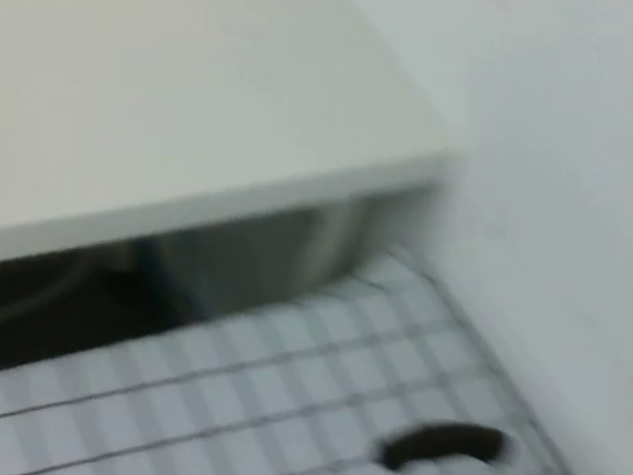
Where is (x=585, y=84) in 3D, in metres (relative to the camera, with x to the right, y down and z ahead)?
(0.178, -0.101, 0.655)

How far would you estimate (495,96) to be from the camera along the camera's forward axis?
74.0cm

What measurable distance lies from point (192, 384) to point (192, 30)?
1.039 feet

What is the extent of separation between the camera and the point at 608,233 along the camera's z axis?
2.145ft

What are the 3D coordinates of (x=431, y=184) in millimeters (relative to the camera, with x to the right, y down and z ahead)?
(98, -45, 829)

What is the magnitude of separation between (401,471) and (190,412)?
0.156 meters

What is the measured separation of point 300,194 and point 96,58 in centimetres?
19.9

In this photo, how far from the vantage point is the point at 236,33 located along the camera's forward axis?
83.5 cm

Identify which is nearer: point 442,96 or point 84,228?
point 84,228

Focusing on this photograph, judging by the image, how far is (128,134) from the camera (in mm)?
726

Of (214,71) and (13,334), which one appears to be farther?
(13,334)

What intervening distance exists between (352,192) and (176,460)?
10.34 inches

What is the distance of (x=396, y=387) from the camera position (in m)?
0.719

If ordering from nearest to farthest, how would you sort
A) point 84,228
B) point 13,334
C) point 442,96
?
point 84,228, point 442,96, point 13,334

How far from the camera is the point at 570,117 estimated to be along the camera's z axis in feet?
2.199

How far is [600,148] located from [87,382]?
38.6 cm

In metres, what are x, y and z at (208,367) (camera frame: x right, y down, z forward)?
(-0.080, 0.095, 0.695)

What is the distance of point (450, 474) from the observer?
2.226ft

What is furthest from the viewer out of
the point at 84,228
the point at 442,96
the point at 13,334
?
the point at 13,334

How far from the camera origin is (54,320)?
1.008 metres

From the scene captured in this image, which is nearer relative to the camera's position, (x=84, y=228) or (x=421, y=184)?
(x=84, y=228)

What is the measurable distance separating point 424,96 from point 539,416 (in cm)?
28.4

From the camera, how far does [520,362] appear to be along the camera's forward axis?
752mm
